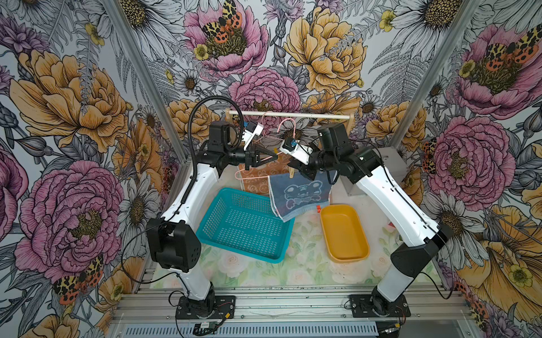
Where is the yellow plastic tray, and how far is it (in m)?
(344, 234), 0.915 m
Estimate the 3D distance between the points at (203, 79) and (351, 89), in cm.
65.8
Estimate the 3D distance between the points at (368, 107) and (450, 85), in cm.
31.2
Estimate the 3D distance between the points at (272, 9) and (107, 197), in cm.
85.8
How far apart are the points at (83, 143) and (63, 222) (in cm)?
22.8
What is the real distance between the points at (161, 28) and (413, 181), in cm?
126.7
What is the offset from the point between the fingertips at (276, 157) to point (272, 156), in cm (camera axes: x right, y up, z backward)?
-1.3, 0.3, 0.7
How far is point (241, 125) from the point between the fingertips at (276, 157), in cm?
15.1
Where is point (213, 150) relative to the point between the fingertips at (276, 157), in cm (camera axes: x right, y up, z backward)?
-18.8, 1.5, 5.8
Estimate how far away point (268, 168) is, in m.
0.97
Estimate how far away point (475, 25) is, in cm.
72.7
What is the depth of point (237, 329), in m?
0.72
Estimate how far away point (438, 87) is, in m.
0.90
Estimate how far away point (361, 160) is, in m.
0.49
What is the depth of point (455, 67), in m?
0.81
